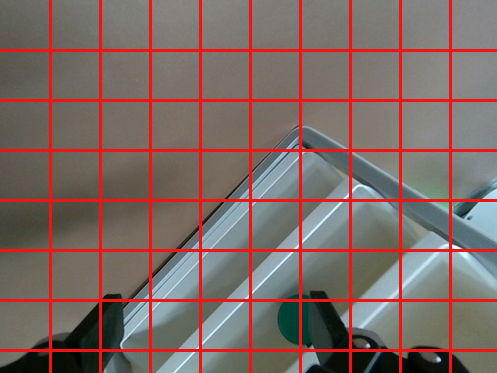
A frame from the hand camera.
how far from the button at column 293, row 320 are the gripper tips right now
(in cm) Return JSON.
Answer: {"estimate_cm": 12.1}
